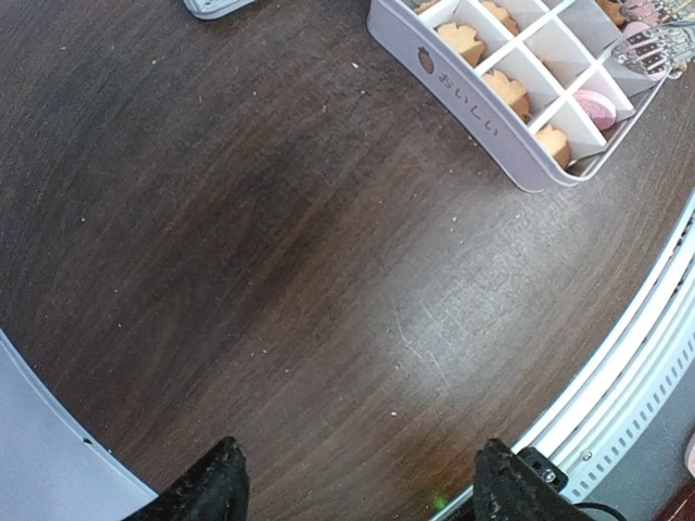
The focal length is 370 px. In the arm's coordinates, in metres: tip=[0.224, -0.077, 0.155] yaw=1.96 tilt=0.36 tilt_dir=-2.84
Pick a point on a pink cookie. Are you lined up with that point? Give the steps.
Pink cookie: at (597, 105)
Going straight down, the gripper lands at: (353, 336)
Gap right in the image ≈ 0.162 m
Gap up in the image ≈ 0.158 m
Image right, in the arm's axes = (cos(yaw), sin(yaw)) = (cos(1.96), sin(1.96)) = (-0.379, 0.925)
Image up, in the arm's axes = (-sin(yaw), cos(yaw)) = (-0.925, -0.379)
Move = gap right × image right + gap up × image up = 0.162 × (-0.379, 0.925) + 0.158 × (-0.925, -0.379) = (-0.208, 0.090) m
Target = tip + move = (0.224, -0.077) + (-0.208, 0.090) = (0.016, 0.013) m
Length of the move = √((-0.208)² + 0.090²) = 0.227 m
Lined up (within 0.02 m)? 0.227 ≥ 0.02, so no
